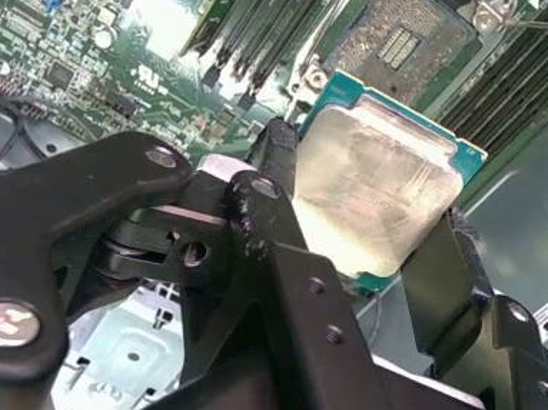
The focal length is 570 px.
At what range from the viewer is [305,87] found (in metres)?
0.289

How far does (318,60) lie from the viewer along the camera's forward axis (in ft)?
0.930

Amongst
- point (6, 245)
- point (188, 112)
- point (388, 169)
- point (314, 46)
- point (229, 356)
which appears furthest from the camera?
point (188, 112)

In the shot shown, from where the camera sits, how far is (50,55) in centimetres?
29.9

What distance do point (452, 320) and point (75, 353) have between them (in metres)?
0.233

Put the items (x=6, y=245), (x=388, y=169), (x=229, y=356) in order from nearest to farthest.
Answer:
(x=6, y=245) < (x=229, y=356) < (x=388, y=169)

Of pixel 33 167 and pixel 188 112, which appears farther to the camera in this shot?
pixel 188 112

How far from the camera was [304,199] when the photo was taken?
14.6 cm

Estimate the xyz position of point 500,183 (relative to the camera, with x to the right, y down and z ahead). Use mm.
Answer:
(125, -12, 305)

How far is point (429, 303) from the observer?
0.445 feet

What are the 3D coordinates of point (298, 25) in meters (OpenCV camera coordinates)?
(0.012, -0.086, 0.276)

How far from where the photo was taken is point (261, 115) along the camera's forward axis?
306 millimetres

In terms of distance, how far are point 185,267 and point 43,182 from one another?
31 mm

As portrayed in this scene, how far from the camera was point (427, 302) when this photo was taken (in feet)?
0.447

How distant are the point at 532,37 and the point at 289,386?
0.832ft

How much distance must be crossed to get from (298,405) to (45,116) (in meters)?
0.290

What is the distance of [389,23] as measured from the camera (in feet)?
0.886

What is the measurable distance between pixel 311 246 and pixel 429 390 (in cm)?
7.0

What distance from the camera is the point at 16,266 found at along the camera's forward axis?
0.070m

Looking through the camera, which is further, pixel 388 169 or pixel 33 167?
pixel 388 169

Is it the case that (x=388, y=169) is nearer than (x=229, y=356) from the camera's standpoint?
No

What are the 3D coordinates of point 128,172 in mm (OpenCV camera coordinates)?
(-24, -5, 98)

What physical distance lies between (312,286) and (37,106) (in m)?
0.272
